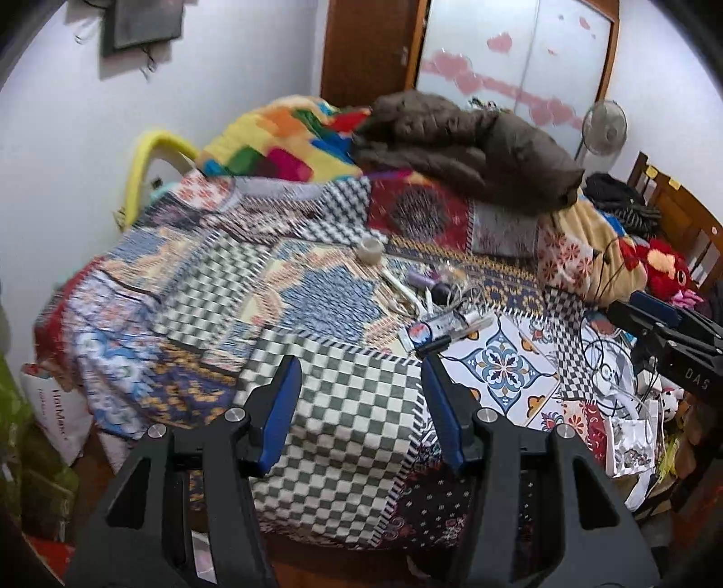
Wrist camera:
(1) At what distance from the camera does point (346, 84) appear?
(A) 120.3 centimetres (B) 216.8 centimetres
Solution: (B)
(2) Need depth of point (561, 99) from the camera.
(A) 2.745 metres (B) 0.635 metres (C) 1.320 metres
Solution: (C)
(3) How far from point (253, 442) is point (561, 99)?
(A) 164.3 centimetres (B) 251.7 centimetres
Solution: (B)
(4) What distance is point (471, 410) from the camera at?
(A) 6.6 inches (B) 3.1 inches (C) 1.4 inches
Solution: (B)
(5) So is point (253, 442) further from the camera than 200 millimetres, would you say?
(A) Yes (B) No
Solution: (B)
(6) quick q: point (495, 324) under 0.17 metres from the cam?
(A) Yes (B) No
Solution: (B)
